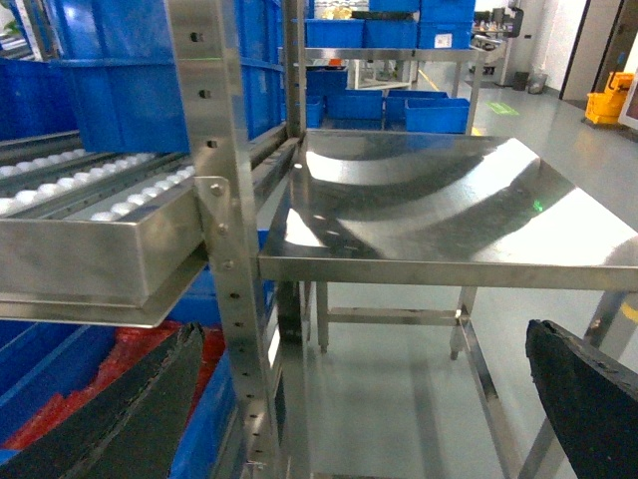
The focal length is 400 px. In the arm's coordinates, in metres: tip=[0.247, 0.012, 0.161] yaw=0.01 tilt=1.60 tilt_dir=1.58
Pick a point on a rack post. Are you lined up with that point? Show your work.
Rack post: pixel (224, 249)
Going straight down, the gripper lands: below the picture
Offset right in the picture ≈ -0.130 m
Offset up in the picture ≈ 0.334 m
Picture right, in the arm's axes = (cos(yaw), sin(yaw)) = (cos(0.01), sin(0.01)) = (1.000, 0.010)
Picture up, in the arm's axes = (-sin(yaw), cos(yaw)) = (-0.010, 1.000)
Move = offset right × picture right + offset up × picture up = -0.130 × (1.000, 0.010) + 0.334 × (-0.010, 1.000) = (-0.133, 0.333) m
New position = tip + move = (0.247, 0.012) + (-0.133, 0.333) = (0.114, 0.345) m
Distance to move = √((-0.133)² + 0.333²) = 0.359 m
Lined up (within 0.02 m)? 0.359 ≥ 0.02, so no
